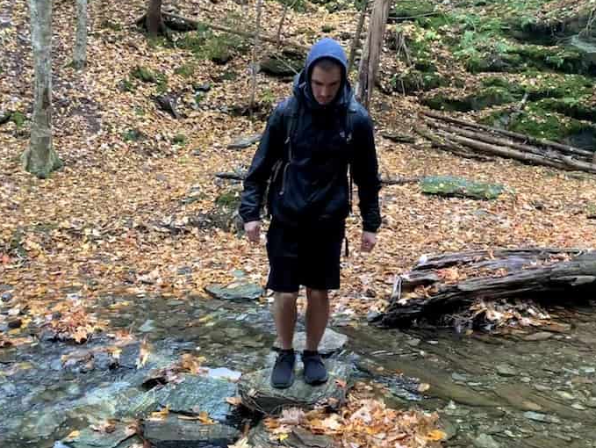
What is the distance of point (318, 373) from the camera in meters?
4.06

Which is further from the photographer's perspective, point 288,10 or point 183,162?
point 288,10

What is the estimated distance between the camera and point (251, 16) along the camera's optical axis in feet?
58.8

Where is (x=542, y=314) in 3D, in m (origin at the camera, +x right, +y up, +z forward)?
(2.43, -0.90, 5.85)

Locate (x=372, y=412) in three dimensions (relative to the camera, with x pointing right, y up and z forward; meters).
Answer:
(0.51, -1.29, 3.95)

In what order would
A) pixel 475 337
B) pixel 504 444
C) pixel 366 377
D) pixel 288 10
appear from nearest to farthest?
pixel 504 444 < pixel 366 377 < pixel 475 337 < pixel 288 10

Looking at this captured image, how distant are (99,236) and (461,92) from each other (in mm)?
11293

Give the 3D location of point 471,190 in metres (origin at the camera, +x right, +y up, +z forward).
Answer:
(3.05, 0.59, 10.31)

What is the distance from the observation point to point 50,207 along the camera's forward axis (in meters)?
9.04

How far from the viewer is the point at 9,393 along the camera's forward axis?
14.7 feet

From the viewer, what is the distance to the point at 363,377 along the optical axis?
4.57 meters

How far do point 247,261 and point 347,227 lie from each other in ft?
6.27

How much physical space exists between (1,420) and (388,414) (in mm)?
2780

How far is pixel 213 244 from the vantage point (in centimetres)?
817

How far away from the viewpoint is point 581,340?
17.6 ft

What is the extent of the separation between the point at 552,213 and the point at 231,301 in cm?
612

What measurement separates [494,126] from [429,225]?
7.23m

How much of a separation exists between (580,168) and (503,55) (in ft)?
17.1

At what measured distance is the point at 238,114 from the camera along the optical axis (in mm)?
14489

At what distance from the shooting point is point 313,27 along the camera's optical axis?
721 inches

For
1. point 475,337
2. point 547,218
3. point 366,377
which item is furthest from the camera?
point 547,218

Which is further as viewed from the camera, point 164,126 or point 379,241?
point 164,126
